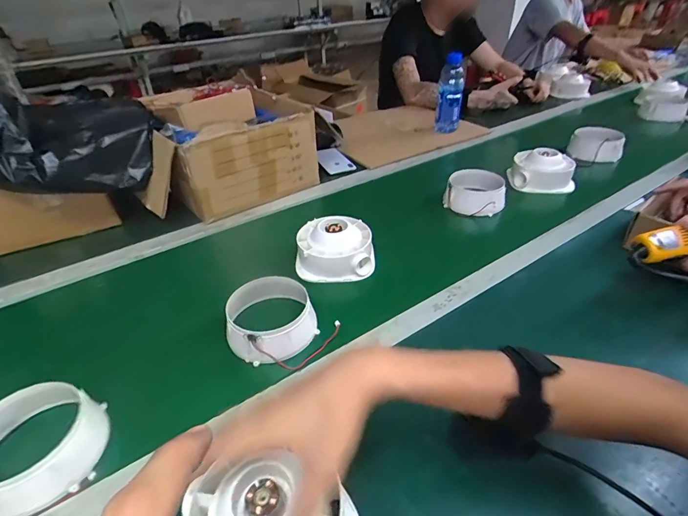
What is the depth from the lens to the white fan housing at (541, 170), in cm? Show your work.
Opposite edges: (506, 170), (574, 170)
True span across the view: about 15.8 cm
Span in the image = 574 - 506 = 68 px
Focal length: about 380 px
Depth = focal length * true span / span in the image = 380 * 15.8 / 68 = 88.3 cm
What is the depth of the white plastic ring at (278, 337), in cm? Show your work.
Opposite edges: (225, 322), (317, 322)
True span across the view: about 12.9 cm
Span in the image = 317 - 225 = 92 px
Depth = focal length * true span / span in the image = 380 * 12.9 / 92 = 53.3 cm
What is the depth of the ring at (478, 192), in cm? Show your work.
Opposite edges: (443, 193), (506, 193)
True span across the view: about 13.3 cm
Span in the image = 506 - 443 = 63 px
Depth = focal length * true span / span in the image = 380 * 13.3 / 63 = 80.2 cm
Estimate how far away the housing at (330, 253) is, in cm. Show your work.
Opposite edges: (296, 249), (373, 249)
True span across the view: about 13.7 cm
Span in the image = 373 - 296 = 77 px
Depth = focal length * true span / span in the image = 380 * 13.7 / 77 = 67.6 cm
